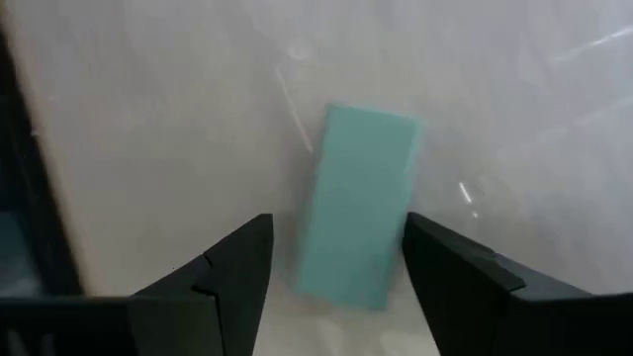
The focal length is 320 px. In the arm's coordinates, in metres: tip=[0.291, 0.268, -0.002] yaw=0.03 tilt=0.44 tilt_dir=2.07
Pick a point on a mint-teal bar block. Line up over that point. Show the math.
Mint-teal bar block: pixel (356, 199)
Where the gripper would land: (346, 232)
Gap right in the image ~ 0.004 m
Gap up in the image ~ 0.011 m
Image right, in the arm's axes = (cos(yaw), sin(yaw)) = (cos(0.03), sin(0.03)) = (1.000, 0.030)
Image up, in the arm's axes = (-sin(yaw), cos(yaw)) = (-0.030, 1.000)
Move = gap right * image right + gap up * image up = 0.004 * (1.000, 0.030) + 0.011 * (-0.030, 1.000) = (0.004, 0.011) m
Target = tip + move = (0.291, 0.268) + (0.004, 0.011) = (0.295, 0.279) m
Length of the move = sqrt(0.004**2 + 0.011**2) = 0.012 m
Already lined up (within 0.02 m)? 0.012 < 0.02, so yes
